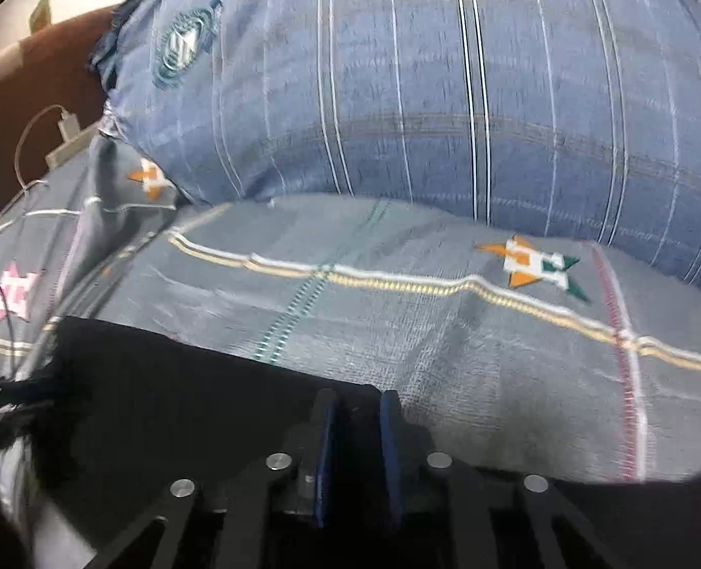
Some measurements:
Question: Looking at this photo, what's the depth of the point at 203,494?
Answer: About 61 mm.

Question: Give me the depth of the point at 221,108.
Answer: About 348 mm.

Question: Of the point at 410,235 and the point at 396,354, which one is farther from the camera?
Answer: The point at 410,235.

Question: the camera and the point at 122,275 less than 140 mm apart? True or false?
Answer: False.

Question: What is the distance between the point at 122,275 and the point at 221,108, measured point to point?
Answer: About 246 mm.

